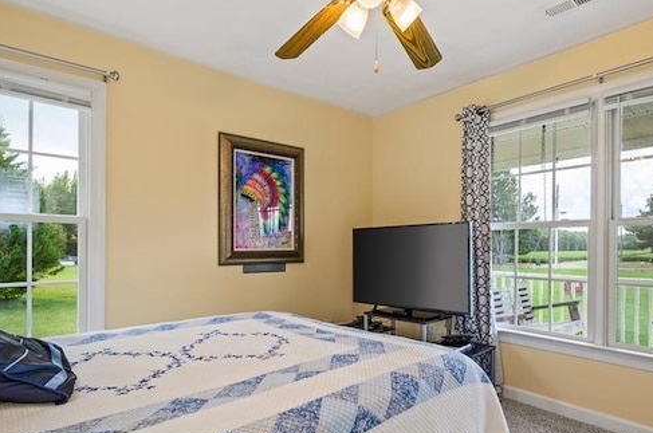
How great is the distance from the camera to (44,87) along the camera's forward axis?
8.25 ft

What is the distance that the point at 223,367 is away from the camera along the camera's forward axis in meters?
1.39

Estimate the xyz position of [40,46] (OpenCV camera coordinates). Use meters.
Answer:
(-1.70, -1.00, 2.47)

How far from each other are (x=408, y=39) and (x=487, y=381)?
5.38ft

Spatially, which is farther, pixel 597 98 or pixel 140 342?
pixel 597 98

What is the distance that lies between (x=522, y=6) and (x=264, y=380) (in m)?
2.45

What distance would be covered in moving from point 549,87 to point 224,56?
2.38 metres

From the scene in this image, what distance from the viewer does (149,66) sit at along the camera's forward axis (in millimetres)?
2869

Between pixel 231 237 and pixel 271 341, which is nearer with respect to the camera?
pixel 271 341

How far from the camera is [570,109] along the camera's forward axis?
9.09ft

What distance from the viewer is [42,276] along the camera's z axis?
249 cm

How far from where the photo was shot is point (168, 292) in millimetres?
2843

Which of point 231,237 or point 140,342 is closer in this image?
point 140,342

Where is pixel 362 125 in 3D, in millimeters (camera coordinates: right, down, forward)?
(388, -950, 4199)

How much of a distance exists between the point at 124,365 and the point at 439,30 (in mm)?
2555

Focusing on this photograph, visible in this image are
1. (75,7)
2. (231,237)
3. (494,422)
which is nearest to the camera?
(494,422)

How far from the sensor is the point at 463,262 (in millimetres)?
2810

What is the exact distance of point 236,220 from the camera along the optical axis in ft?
10.6

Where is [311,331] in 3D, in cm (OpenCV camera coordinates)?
(-7, 57, 188)

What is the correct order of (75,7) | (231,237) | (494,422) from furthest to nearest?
(231,237) > (75,7) > (494,422)

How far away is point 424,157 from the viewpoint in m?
3.67

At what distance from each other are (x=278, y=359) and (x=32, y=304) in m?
1.89

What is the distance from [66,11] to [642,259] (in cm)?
388
